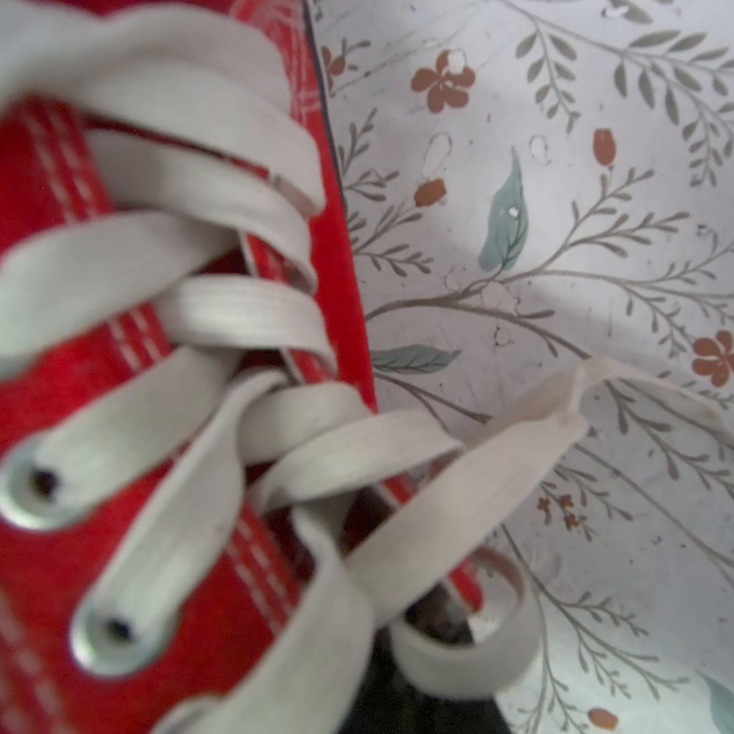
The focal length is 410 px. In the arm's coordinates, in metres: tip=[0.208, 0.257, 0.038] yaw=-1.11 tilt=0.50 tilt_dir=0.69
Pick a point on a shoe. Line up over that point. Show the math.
Shoe: at (106, 388)
Spot straight below the gripper: (424, 593)
Gap right in the picture ≈ -0.035 m
Gap up in the picture ≈ 0.046 m
Picture right, in the arm's axes = (cos(yaw), sin(yaw)) = (cos(-1.11), sin(-1.11)) = (0.445, -0.896)
Picture up, in the arm's axes = (-sin(yaw), cos(yaw)) = (0.896, 0.445)
Move = gap right × picture right + gap up × picture up = -0.035 × (0.445, -0.896) + 0.046 × (0.896, 0.445) = (0.026, 0.052) m
Target = tip + move = (0.208, 0.257) + (0.026, 0.052) = (0.234, 0.309) m
Distance to move = √(0.026² + 0.052²) = 0.058 m
Lined up already (within 0.02 m)? 0.058 ≥ 0.02, so no
